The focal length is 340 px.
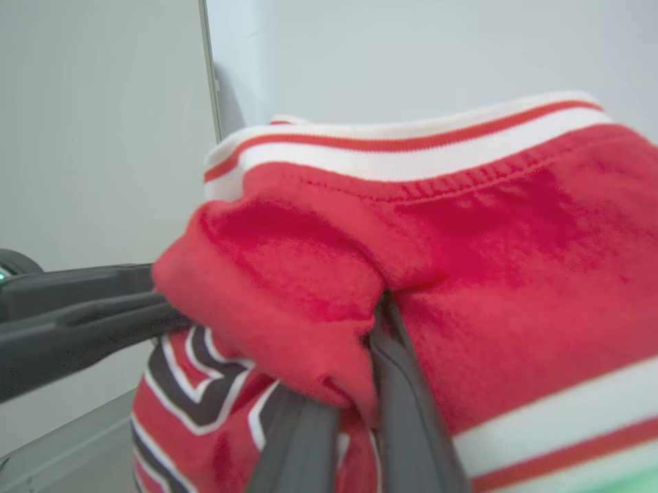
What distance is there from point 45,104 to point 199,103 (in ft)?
0.749

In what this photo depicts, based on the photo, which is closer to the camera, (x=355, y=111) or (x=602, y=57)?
(x=602, y=57)

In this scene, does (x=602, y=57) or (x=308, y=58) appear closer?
(x=602, y=57)

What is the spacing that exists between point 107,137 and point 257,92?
46.8 cm

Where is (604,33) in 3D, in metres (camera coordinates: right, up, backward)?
(0.346, 0.271, -0.392)

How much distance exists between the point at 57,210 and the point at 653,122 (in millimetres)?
802

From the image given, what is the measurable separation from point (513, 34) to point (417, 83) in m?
0.171

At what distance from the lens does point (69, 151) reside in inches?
20.46

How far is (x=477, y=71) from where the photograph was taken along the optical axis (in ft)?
1.711

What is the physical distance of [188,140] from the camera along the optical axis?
63.7cm

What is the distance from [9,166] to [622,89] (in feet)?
2.618

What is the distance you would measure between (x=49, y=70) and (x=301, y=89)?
0.467m

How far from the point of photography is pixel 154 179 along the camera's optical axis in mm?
599

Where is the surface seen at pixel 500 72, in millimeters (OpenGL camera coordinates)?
(259, 265, -496)

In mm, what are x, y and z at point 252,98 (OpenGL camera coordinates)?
(-197, 387, -933)

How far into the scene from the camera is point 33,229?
491mm

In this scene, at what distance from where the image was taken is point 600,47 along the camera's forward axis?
0.399m

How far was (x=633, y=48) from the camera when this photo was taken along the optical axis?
0.375 meters

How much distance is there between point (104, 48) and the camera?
53.9 centimetres

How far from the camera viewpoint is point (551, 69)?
0.446m
